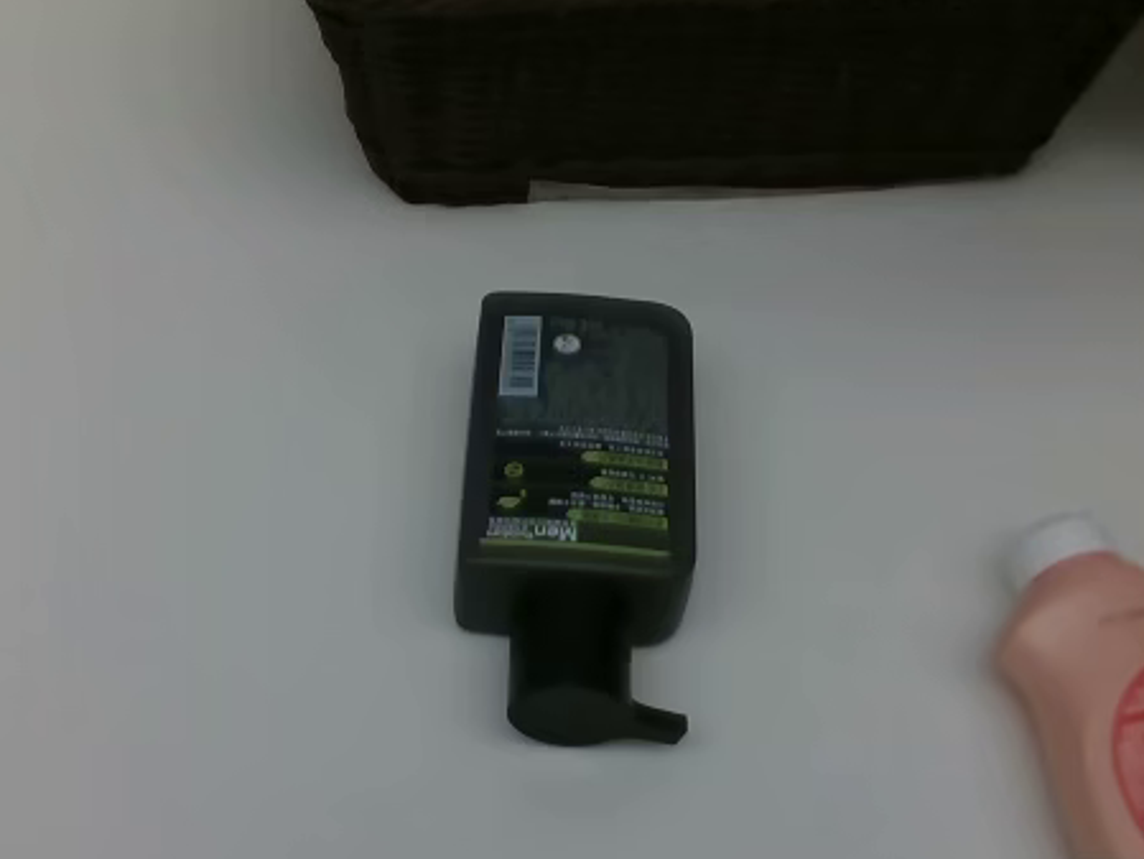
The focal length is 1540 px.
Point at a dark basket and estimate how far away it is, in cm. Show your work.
Position in the image: (513, 57)
Edge pixels: (340, 66), (1099, 66)
Apparent size = 1099 - 340 = 759 px
Physical size ~ 24.3 cm
Distance = focal length * physical size / apparent size = 1540 * 24.3 / 759 = 49.3 cm
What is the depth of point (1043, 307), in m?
0.517
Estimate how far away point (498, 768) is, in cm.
40.6
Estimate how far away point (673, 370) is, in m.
0.445
